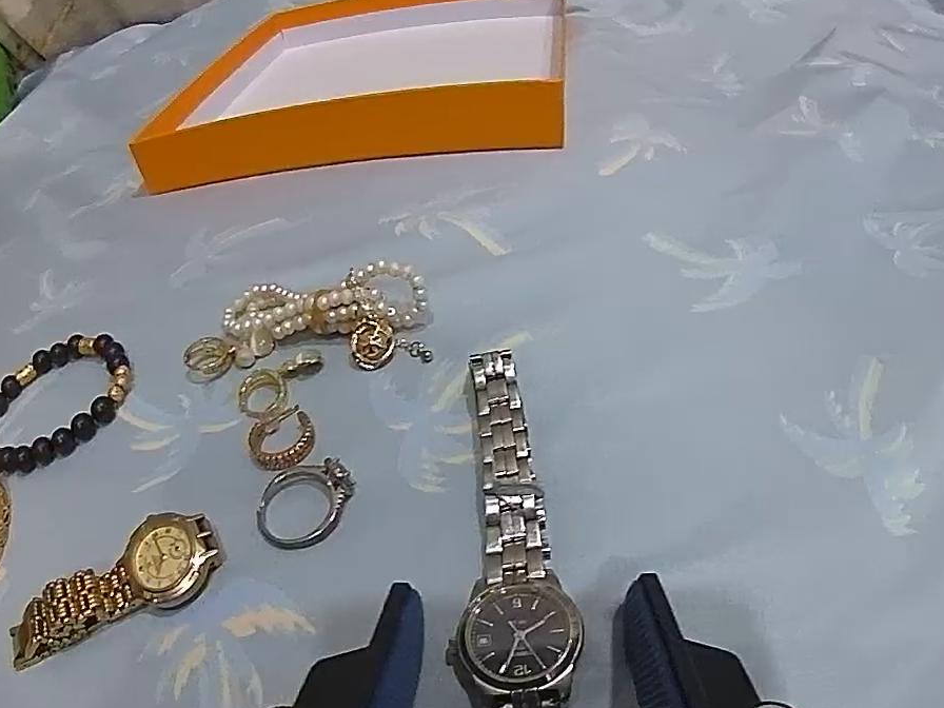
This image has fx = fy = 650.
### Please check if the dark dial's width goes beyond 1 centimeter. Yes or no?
Yes.

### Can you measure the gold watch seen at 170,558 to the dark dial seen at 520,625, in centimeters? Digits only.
8.3

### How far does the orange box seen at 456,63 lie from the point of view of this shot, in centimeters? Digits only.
32.7

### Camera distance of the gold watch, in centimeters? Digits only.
13.4

